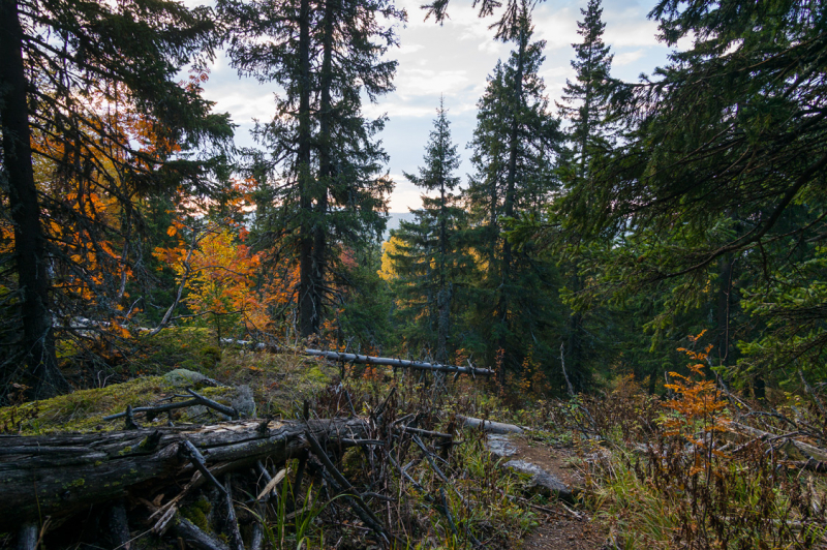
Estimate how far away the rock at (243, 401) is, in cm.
380.3
